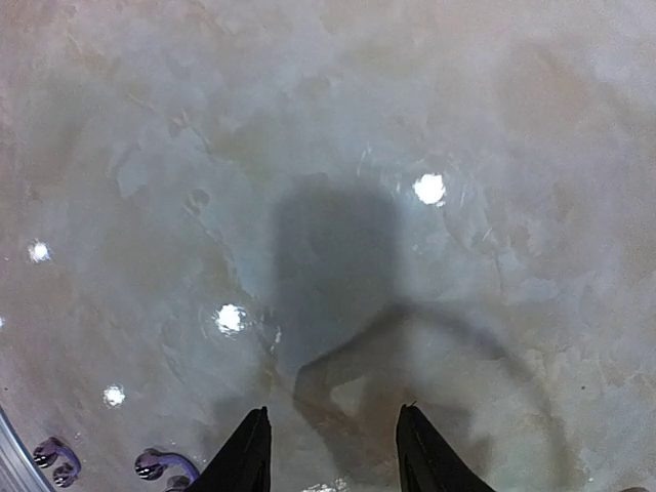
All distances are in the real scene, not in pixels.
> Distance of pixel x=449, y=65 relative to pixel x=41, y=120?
6.9 in.
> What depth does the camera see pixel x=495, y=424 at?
3.8 in.
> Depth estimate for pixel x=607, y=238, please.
3.5 in.
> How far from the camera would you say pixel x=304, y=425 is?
4.2 in.
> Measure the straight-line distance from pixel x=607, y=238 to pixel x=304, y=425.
4.7 in.
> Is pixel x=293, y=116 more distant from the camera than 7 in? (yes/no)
No.
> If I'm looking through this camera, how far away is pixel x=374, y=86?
3.8 in.
